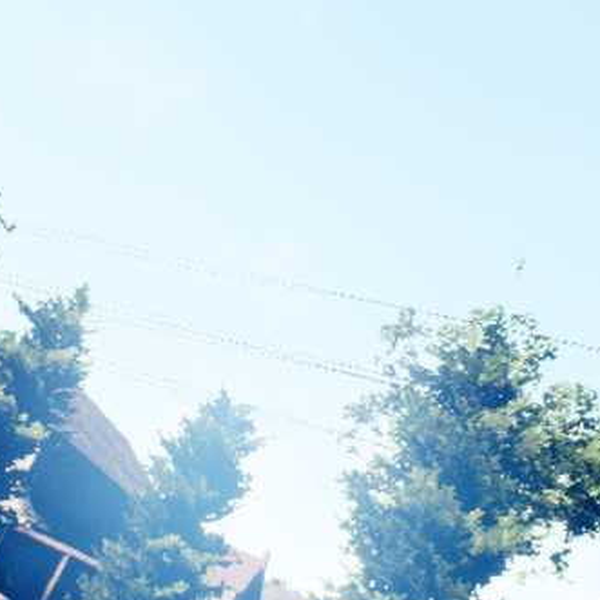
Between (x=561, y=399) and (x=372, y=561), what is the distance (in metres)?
17.6

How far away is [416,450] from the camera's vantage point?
1252 cm

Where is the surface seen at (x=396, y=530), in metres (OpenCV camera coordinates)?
(1.86, 4.55, 11.00)

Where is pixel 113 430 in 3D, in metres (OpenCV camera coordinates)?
(-11.44, 8.14, 33.66)

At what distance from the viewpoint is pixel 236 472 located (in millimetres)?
12644

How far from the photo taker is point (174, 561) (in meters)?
10.8

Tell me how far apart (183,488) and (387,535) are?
4.52 metres

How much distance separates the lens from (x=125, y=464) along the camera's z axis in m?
31.3

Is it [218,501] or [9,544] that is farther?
[9,544]

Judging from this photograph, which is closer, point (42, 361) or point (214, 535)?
point (214, 535)

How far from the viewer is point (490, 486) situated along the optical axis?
1132 cm

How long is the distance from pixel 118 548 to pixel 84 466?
46.9 ft

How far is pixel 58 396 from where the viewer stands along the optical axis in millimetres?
15017

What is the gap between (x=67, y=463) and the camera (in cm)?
2282

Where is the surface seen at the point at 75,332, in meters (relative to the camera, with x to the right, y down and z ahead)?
(-6.21, 0.98, 15.43)

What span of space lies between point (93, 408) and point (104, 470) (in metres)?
6.83

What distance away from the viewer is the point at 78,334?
1552 cm

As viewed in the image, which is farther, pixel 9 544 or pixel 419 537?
pixel 9 544

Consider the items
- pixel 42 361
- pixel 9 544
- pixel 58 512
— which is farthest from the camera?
pixel 58 512

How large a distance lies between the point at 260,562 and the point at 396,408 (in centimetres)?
3441

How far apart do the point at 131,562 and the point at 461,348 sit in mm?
8762

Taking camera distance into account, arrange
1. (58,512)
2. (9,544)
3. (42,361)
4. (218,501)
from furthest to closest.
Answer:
(58,512) > (9,544) > (42,361) > (218,501)

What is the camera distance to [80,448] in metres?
23.3
